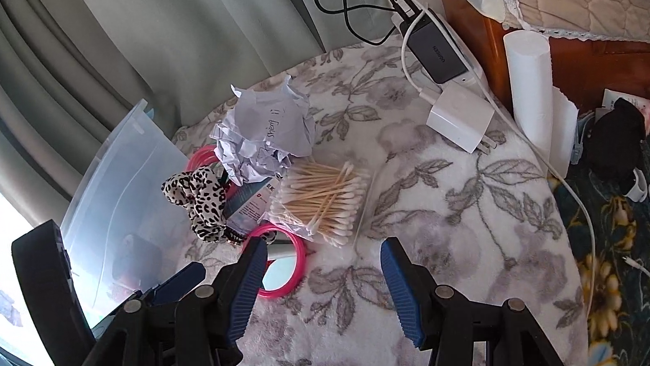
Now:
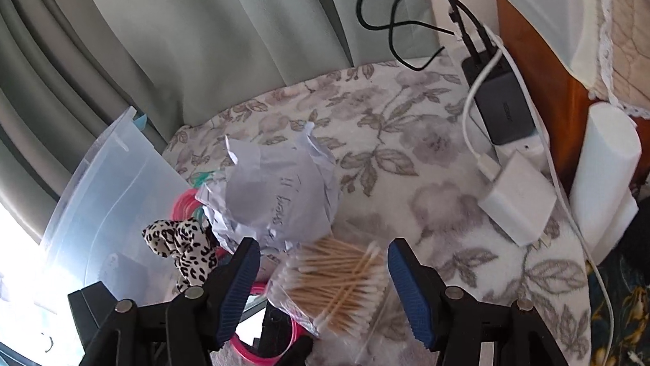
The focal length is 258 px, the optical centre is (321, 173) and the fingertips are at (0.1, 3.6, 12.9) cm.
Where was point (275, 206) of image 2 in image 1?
[268, 126]
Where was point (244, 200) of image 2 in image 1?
[246, 122]
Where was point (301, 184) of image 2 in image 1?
[285, 113]
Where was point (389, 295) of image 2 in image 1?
[366, 204]
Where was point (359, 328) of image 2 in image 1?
[344, 228]
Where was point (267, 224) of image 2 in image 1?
[264, 138]
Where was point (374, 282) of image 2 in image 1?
[351, 189]
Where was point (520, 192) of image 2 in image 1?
[457, 107]
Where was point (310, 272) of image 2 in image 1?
[300, 188]
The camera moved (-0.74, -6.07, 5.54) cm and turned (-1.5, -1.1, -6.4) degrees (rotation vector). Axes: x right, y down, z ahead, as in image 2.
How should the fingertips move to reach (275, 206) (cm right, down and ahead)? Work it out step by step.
Match in image 1: (268, 126)
Lens distortion: small
Corrected for the turn = (268, 126) rotated by (1.5, 1.1, 6.4) degrees = (279, 114)
Shift in y = 114 - 206 = -92 px
Pixels from centre = 114 - 173 = -59 px
Depth = (focal length * move down - pixels from centre * move ahead) / shift = (258 * (-6.07) - (-59) * 5.54) / (-92) = (-1566.06 - (-326.86)) / (-92) = -1239.2 / (-92) = 13.5 cm
Right of the camera = (x - centre x) * depth / focal length = (275 - 321) * 13.5 / 258 = -2.4 cm
Down from the camera = (y - centre y) * depth / focal length = (206 - 173) * 13.5 / 258 = 1.7 cm
From the fingertips = (right, down, depth) - fingertips = (-2.4, 1.7, 13.5) - (0.1, 3.6, 12.9) = (-2.5, -1.9, 0.6) cm
Between the fingers? maybe
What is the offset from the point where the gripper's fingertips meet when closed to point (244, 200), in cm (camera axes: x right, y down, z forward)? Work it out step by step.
Match in image 1: (246, 122)
Lens distortion: small
Corrected for the turn = (246, 122) rotated by (1.5, 1.1, 6.4) degrees = (257, 107)
Shift in y = 107 - 200 = -93 px
Pixels from centre = 107 - 173 = -66 px
Depth = (focal length * move down - pixels from centre * move ahead) / shift = (258 * (-6.07) - (-66) * 5.54) / (-93) = (-1566.06 - (-365.64)) / (-93) = -1200.42 / (-93) = 12.9 cm
Right of the camera: about -4.0 cm
Down from the camera: about 1.4 cm
From the fingertips = (right, down, depth) - fingertips = (-4.0, 1.4, 12.9) - (0.1, 3.6, 12.9) = (-4.1, -2.2, 0.0) cm
Between the fingers? no
